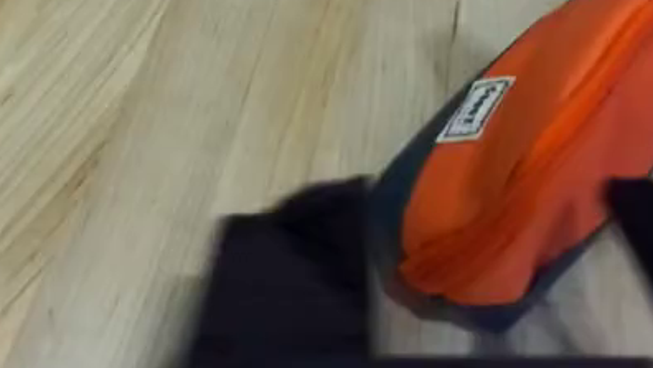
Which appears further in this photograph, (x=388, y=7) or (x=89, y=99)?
(x=388, y=7)

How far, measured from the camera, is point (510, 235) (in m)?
0.192

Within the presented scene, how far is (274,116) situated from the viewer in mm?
258

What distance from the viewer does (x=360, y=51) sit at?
286 mm

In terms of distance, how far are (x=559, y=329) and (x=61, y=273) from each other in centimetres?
19.4

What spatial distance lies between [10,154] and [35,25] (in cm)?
5.9

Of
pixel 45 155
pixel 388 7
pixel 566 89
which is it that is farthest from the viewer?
pixel 388 7

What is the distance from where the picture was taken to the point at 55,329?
7.99 inches

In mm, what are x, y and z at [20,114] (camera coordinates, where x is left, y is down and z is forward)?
(114, -26, 229)

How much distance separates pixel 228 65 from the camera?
263mm

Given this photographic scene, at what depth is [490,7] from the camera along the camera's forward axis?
1.066ft

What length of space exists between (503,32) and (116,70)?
0.200 meters

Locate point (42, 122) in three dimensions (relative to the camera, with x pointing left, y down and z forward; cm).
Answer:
(10.7, -2.3, 23.0)

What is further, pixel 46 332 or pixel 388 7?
pixel 388 7

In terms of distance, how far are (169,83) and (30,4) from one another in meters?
0.065

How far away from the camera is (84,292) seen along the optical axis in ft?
0.689

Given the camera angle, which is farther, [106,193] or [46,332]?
[106,193]

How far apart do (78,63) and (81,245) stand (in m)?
0.077

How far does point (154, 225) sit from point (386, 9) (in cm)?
16.1

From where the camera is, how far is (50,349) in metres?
0.200

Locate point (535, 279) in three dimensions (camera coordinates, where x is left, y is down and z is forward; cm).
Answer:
(-8.0, 3.7, 23.0)

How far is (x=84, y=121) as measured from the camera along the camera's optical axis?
0.771 feet

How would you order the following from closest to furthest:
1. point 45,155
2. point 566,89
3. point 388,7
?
1. point 566,89
2. point 45,155
3. point 388,7
